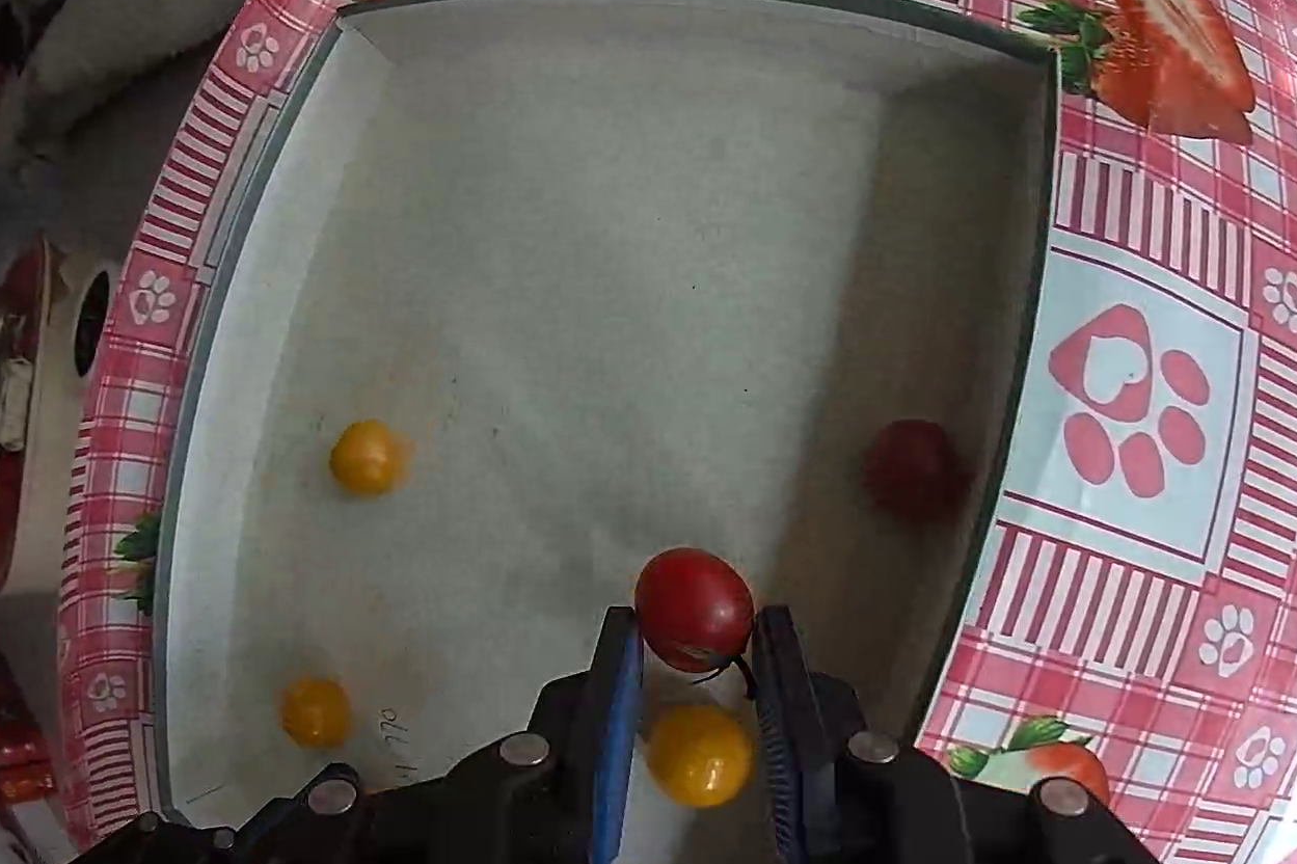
1. With respect to the red cherry tomato at (695, 603), what is the relative position of the yellow tomato at (700, 754) along the camera's left/right, up/down and forward/back axes?
(A) right: 0cm, up: 3cm, forward: 1cm
(B) right: 0cm, down: 3cm, forward: 1cm
B
2. Does the red cherry tomato at (695, 603) measure less than 1cm in width?
(A) Yes
(B) No
B
